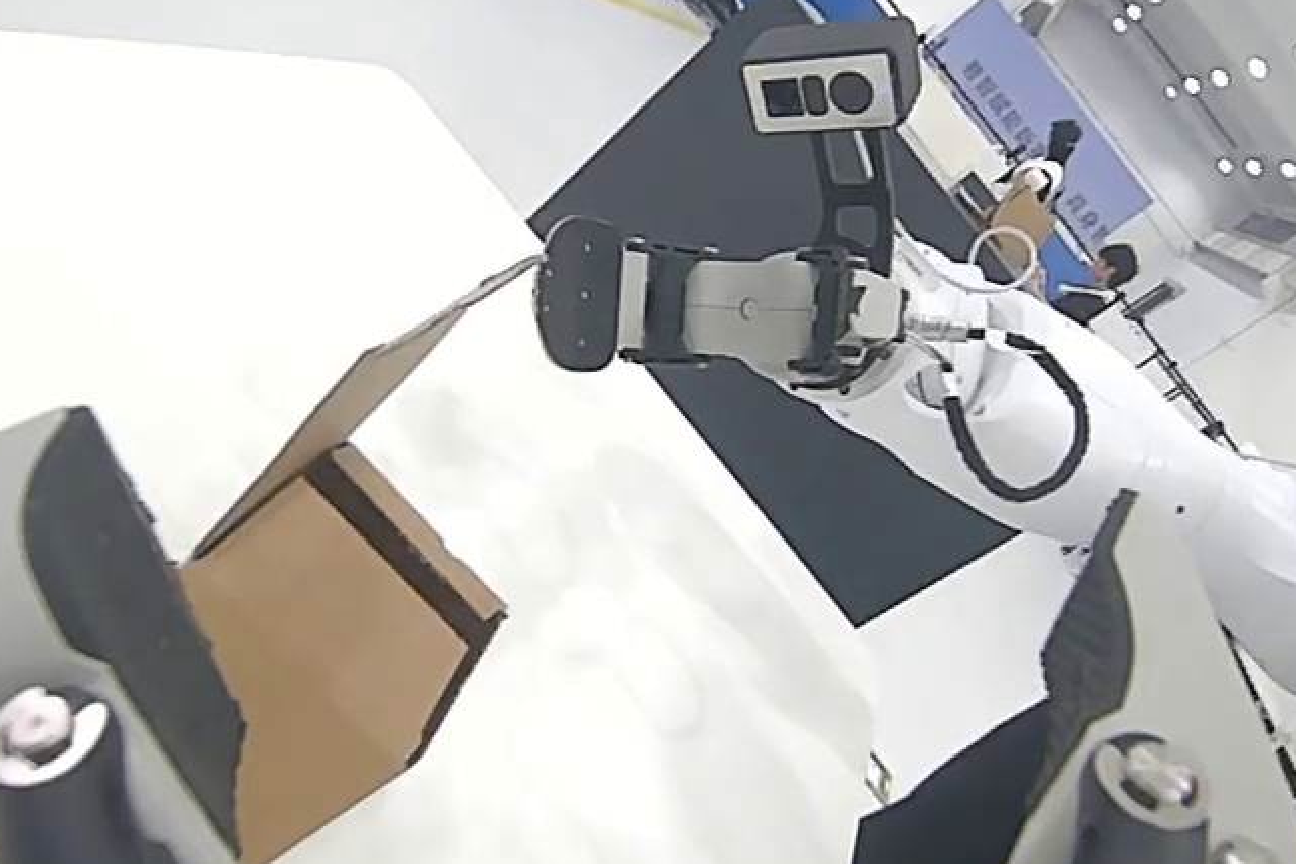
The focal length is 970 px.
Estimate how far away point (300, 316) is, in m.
0.473
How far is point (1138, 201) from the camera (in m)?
6.133
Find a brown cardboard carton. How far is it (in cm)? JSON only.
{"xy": [346, 627], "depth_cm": 26.0}
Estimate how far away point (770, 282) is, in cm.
37.5
